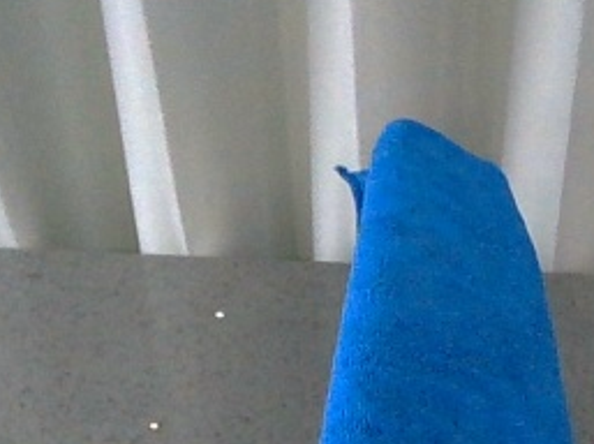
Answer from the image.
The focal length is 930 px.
The Euclidean distance from the surface at 12,440 to the surface at 340,213 measures 28.9cm.
By my estimate, the surface at 167,331 is 64.9cm from the camera.
The surface at 336,391 has a depth from the camera of 32.9cm.
Out of the surface at 537,200 and the surface at 12,440, the one further from the camera is the surface at 537,200.
